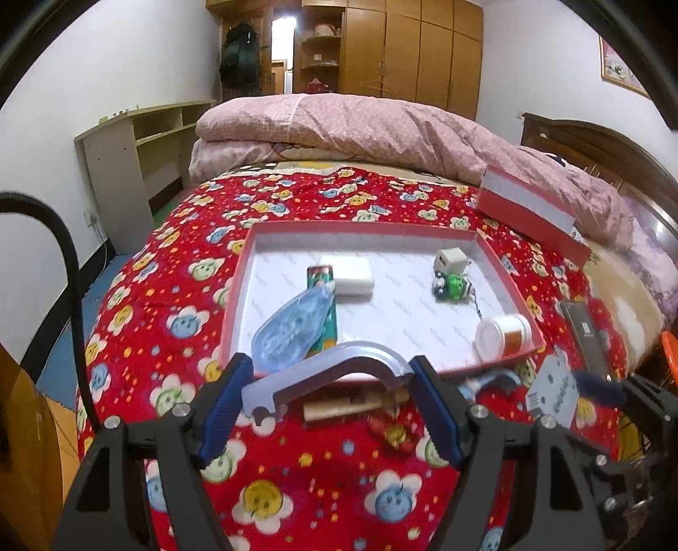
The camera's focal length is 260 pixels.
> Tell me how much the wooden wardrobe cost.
Can't tell from the photo.
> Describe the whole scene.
A bedroom is seen from above a bed covered with a red floral cloth, with a rumpled pink quilt toward the back. A shallow white box with a pinkish-red rim sits on the cloth and holds several small items, while the dark gripper jaws reach in from the bottom around a curved grey piece. Wooden cabinets, a pale desk and white walls fill the background.
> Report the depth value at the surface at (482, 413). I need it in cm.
Approximately 6.8 cm.
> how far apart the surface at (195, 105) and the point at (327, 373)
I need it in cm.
Approximately 208.4 cm.
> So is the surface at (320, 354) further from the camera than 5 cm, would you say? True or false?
True.
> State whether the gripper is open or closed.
Open, with its jaws apart.
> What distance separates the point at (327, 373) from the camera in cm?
Approximately 10.4 cm.
